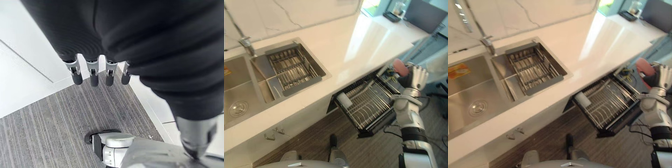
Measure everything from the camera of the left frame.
The z-distance from the camera to the striped floor seen at (52, 122) is 22 inches.
The camera sees the surface at (73, 71) at a depth of 6 inches.
Of the surface at (216, 105) and the surface at (12, 158), the more distant from the viewpoint is the surface at (12, 158).
Of the surface at (127, 95) and the surface at (46, 60), the camera is closer to the surface at (46, 60).
